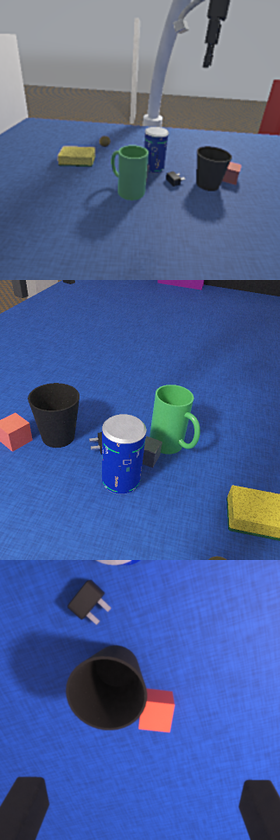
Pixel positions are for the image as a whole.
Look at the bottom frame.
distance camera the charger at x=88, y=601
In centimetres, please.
33.4 centimetres
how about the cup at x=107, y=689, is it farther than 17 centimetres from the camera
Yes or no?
yes
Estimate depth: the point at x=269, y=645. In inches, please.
14.6 inches
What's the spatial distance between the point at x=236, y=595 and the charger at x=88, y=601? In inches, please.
7.2 inches
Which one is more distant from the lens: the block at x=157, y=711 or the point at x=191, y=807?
the point at x=191, y=807
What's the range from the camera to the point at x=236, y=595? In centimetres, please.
34.7 centimetres
